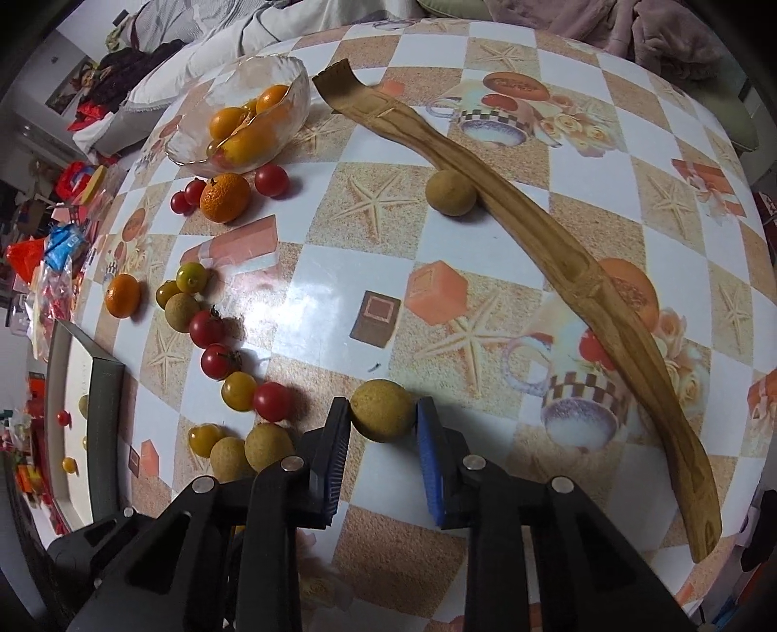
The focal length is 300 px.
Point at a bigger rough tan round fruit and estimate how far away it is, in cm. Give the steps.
Pixel: (381, 407)
Opposite edges: (381, 379), (381, 442)
Apparent size = 442 − 379 = 63 px
Real size ≈ 2.5 cm
Distance from the camera = focal length × real size / apparent size = 300 × 2.5 / 63 = 11.9 cm
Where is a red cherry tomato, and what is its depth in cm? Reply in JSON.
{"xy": [271, 398], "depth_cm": 13.6}
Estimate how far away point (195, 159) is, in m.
0.185
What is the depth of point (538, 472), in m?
0.117
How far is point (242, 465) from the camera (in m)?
0.132
